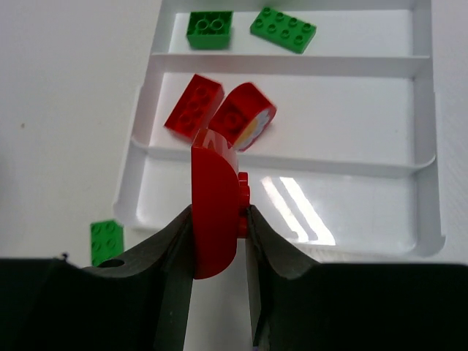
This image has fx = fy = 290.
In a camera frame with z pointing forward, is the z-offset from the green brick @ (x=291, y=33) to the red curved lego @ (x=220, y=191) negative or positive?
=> Negative.
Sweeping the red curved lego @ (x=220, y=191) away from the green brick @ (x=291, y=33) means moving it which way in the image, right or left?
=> Left.
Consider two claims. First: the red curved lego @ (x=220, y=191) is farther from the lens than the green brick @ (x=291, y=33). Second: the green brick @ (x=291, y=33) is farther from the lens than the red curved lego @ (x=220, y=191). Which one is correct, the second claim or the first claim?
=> The second claim.
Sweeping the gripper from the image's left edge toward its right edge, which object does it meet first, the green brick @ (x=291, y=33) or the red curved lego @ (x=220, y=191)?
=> The red curved lego.
